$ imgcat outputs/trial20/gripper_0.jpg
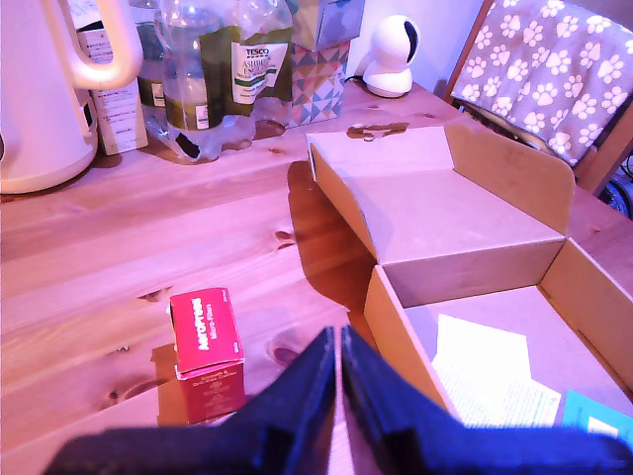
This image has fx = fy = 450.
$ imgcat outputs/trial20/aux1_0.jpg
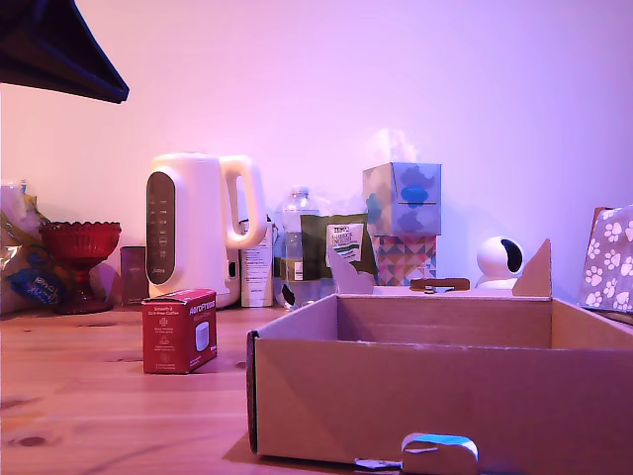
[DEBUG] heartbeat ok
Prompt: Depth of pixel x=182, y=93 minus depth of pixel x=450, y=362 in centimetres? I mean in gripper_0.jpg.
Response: It's 8.5 cm farther away.

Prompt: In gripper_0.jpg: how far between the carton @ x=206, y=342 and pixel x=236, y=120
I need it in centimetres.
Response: Approximately 32.9 cm.

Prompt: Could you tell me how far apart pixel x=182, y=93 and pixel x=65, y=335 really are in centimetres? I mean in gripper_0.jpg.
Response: Roughly 26.1 cm in a straight line.

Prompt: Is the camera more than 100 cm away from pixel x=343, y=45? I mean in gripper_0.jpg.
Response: no

